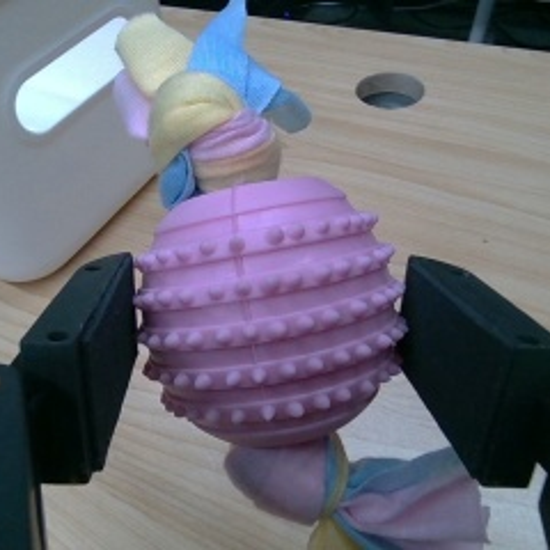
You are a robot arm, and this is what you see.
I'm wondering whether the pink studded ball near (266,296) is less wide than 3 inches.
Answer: yes
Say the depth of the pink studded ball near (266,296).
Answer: 8.1 centimetres
